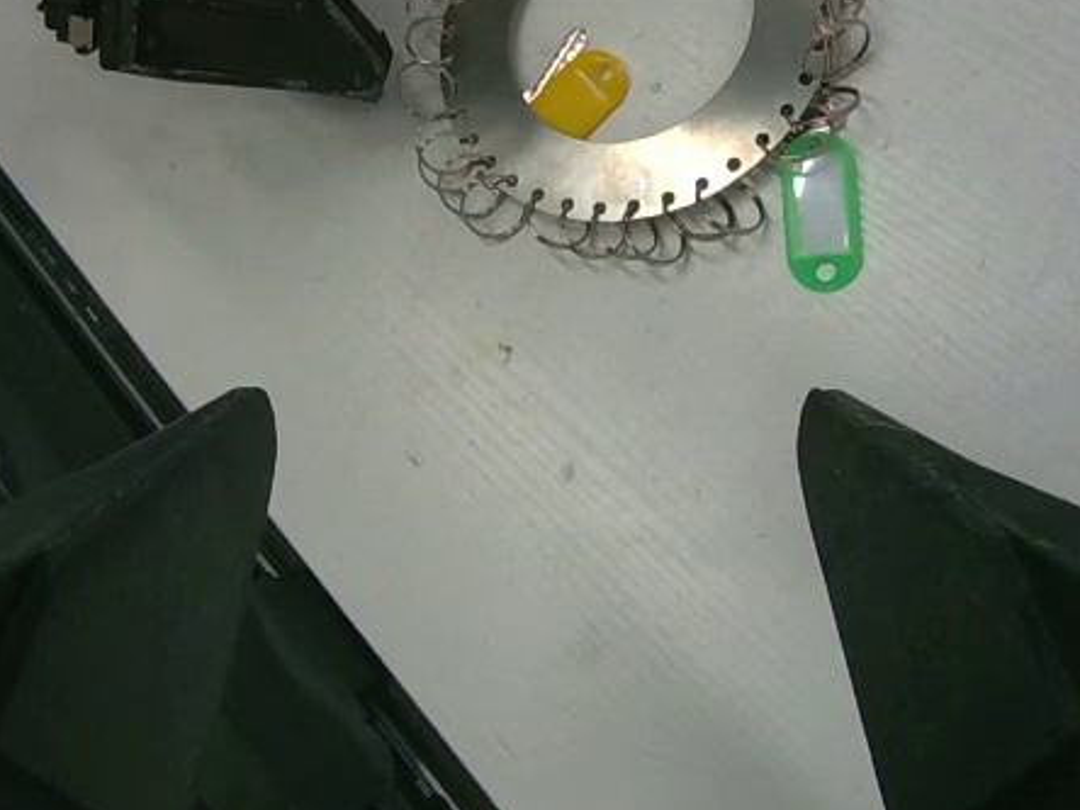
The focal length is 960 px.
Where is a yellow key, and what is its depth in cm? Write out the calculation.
Position in the image: (582, 93)
Edges: (557, 127), (607, 53)
Size in pixels = √((607 − 557)² + (127 − 53)²) = 89 px
True size ≈ 3.0 cm
Distance = focal length × true size / size in pixels = 960 × 3.0 / 89 = 32.4 cm
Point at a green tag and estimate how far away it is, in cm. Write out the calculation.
Position in the image: (825, 244)
Edges: (816, 132), (827, 290)
Size in pixels = √((827 − 816)² + (290 − 132)²) = 158 px
True size ≈ 4.8 cm
Distance = focal length × true size / size in pixels = 960 × 4.8 / 158 = 29.2 cm
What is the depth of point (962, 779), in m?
0.093
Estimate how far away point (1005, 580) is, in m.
0.083
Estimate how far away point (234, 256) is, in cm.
37.3
